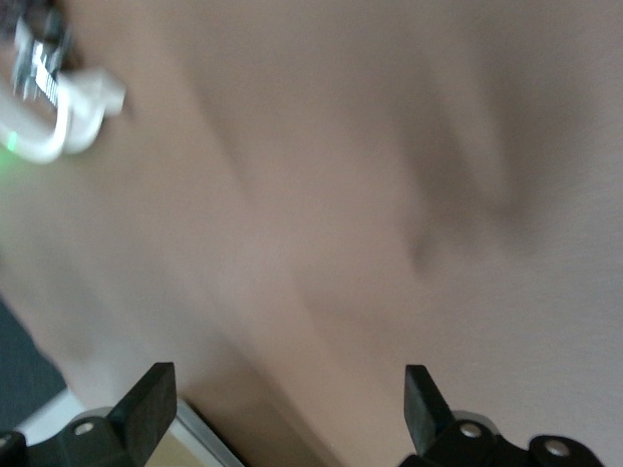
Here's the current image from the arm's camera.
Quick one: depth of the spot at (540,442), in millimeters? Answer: 98 mm.
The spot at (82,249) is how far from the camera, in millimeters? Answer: 361 mm.
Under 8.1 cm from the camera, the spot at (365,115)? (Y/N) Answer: N.
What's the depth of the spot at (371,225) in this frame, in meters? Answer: 0.178 m.
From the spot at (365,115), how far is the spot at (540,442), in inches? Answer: 4.7 in.
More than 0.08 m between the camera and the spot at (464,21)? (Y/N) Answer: Y.
